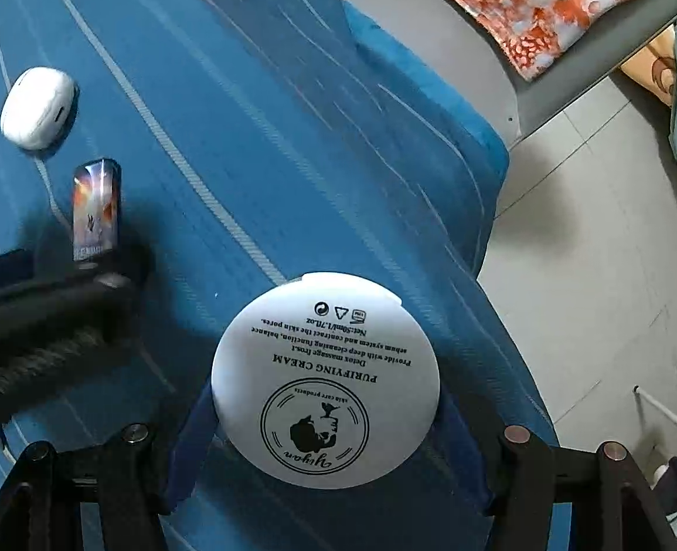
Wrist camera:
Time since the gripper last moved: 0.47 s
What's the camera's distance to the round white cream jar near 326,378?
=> 8.4 cm
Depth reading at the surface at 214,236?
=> 13.2 cm
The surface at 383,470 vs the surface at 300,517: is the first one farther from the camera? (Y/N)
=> N
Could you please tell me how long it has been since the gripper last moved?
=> It has been 0.47 s since the gripper last moved.
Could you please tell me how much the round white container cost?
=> I'm sorry, but the price can't be told from the photo.
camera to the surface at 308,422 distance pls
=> 8.5 cm
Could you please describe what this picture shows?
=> A black gripper is at a round white container of cream above a blue striped cloth, with a small white case and a small dark item with a colourful front lying nearby and a pale tiled floor to the right.
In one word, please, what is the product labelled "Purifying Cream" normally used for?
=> Skincare
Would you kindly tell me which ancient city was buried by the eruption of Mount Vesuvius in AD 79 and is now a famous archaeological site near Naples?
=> That city was Pompeii, though nearby Herculaneum was buried as well.
